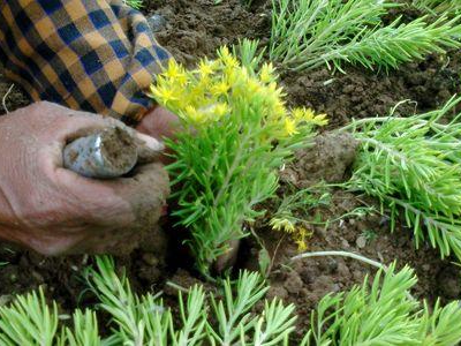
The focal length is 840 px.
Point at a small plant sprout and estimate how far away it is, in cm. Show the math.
Pixel: (227, 147)
Edge pixels: (206, 273), (243, 50)
Span in pixels = √((243 − 206)² + (273 − 50)²) = 226 px
True span ≈ 12.1 cm
Distance = focal length × true span ÷ span in pixels = 840 × 12.1 ÷ 226 = 45.0 cm
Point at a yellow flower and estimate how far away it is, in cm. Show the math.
Pixel: (309, 117)
Edge pixels: (292, 111), (326, 121)
Span in pixels = √((326 − 292)² + (121 − 111)²) = 35 px
True span ≈ 1.9 cm
Distance = focal length × true span ÷ span in pixels = 840 × 1.9 ÷ 35 = 45.6 cm
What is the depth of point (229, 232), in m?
0.47
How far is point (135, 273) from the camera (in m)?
0.49
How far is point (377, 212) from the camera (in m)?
0.57
